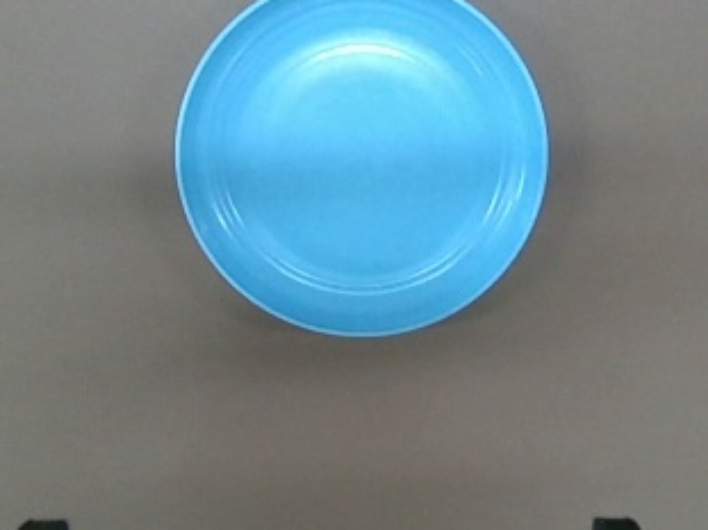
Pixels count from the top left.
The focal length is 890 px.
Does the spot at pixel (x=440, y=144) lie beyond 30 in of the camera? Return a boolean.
False
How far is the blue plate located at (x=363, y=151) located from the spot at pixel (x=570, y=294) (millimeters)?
148 mm
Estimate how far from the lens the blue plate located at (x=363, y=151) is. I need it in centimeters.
47.9 cm
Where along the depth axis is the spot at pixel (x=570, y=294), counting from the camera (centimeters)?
51.1 cm
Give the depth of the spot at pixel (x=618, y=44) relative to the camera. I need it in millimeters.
469 mm
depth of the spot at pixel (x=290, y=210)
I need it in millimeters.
486 mm
